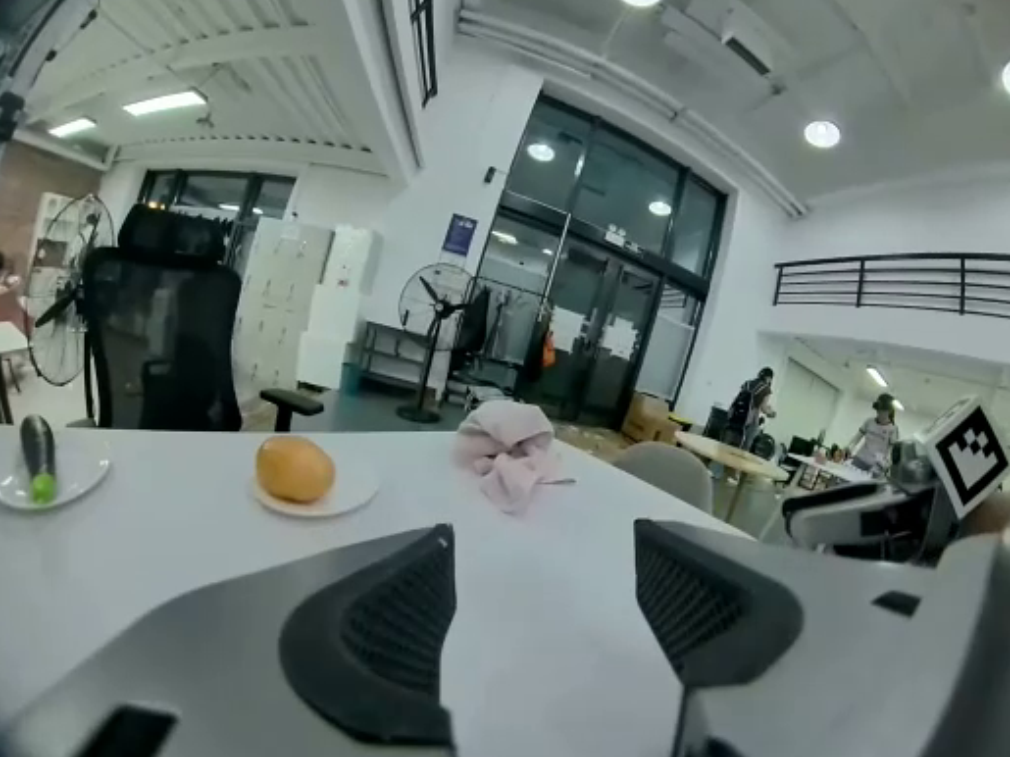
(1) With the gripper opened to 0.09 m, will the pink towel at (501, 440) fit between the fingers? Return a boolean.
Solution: false
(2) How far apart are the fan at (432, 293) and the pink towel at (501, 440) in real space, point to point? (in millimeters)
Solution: 2358 mm
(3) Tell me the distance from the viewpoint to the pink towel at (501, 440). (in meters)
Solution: 0.446 m
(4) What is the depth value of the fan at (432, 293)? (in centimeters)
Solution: 243.2 cm
